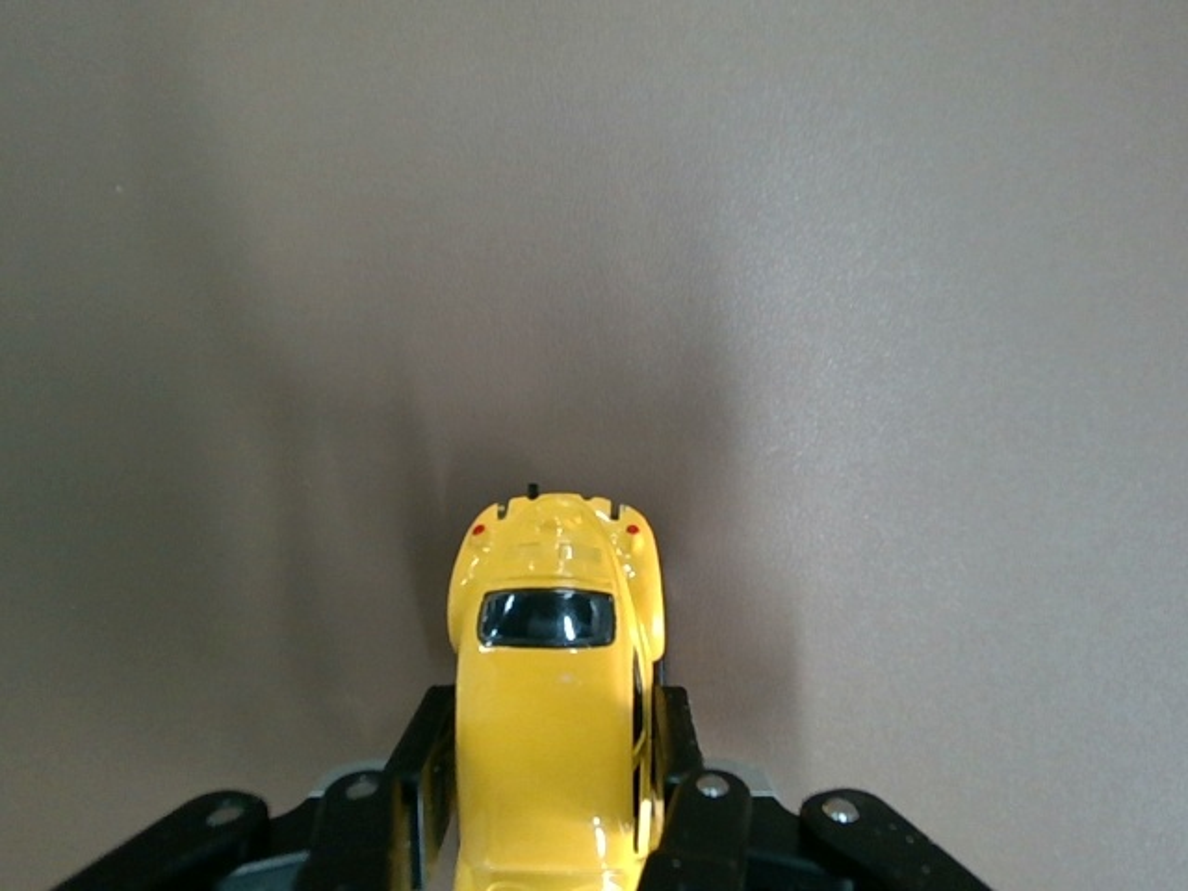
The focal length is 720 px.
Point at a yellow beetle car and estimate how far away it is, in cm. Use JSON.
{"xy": [554, 585], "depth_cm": 13.6}
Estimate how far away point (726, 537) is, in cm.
16.1
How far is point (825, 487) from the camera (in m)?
0.16
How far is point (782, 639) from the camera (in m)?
0.16
